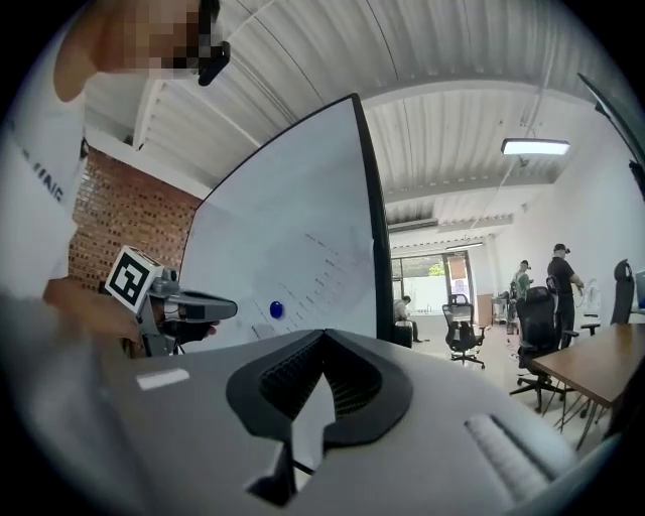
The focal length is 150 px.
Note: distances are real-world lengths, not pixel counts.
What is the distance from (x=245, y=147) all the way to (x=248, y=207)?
1671 mm

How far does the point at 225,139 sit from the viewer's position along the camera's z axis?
1260 millimetres

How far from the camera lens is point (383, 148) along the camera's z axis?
63.12 inches

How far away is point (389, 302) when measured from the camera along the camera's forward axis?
15.8 cm

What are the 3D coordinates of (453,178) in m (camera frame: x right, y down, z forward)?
(2.048, -1.230, 1.824)

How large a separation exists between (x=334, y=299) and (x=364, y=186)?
16.8cm

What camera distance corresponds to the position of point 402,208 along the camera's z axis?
8.625ft

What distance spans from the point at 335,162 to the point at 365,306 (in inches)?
9.89

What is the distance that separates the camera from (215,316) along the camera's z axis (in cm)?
18.5

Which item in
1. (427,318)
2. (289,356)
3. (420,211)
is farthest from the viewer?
(427,318)

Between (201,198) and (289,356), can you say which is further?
(201,198)

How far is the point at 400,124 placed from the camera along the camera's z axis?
1.25m

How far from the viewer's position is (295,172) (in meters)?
0.31

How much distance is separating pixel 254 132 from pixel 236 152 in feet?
1.40

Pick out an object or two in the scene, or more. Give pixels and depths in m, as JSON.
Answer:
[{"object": "magnet", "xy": [277, 309], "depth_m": 0.243}]

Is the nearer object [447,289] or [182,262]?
[182,262]

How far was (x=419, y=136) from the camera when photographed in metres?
1.34

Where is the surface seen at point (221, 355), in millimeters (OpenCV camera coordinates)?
(-53, 51, 62)
